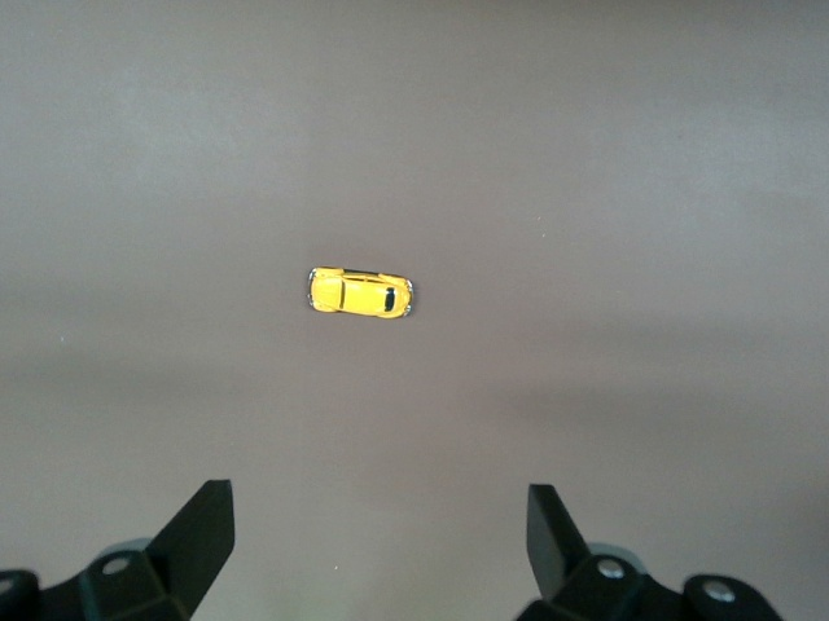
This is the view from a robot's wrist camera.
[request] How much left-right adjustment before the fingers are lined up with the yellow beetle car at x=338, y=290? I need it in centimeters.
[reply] For the yellow beetle car at x=338, y=290: 6.9 cm left.
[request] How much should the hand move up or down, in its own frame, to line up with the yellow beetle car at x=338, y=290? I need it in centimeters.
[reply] In the tool frame, the vertical correction needed to align with the yellow beetle car at x=338, y=290 is 4.0 cm up.
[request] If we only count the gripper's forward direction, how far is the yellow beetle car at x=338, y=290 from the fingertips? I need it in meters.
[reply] The yellow beetle car at x=338, y=290 is 0.371 m ahead.
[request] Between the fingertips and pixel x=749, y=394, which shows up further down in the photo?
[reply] In the photo, the fingertips appear further down.
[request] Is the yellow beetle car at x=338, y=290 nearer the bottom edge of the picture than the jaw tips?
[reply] No.
